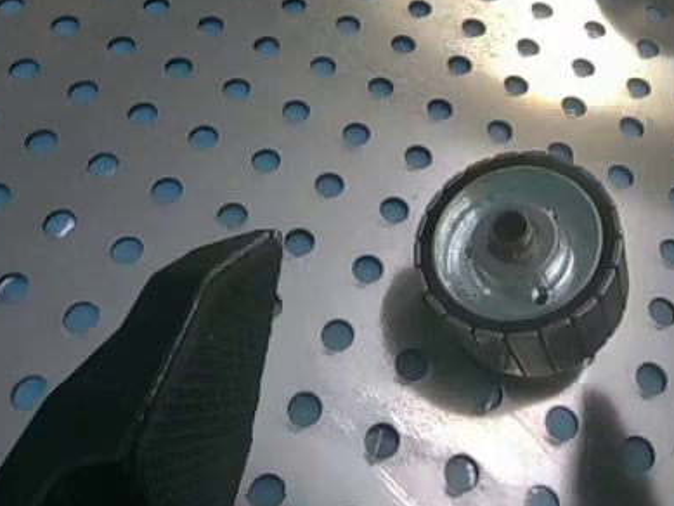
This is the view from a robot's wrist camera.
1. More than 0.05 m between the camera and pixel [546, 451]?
yes
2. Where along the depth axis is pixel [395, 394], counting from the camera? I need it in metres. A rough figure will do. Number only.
0.13
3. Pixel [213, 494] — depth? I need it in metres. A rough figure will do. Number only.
0.08
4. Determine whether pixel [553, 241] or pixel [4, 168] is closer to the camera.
pixel [553, 241]
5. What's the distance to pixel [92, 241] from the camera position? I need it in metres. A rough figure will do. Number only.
0.14
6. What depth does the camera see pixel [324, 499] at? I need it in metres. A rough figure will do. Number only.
0.12
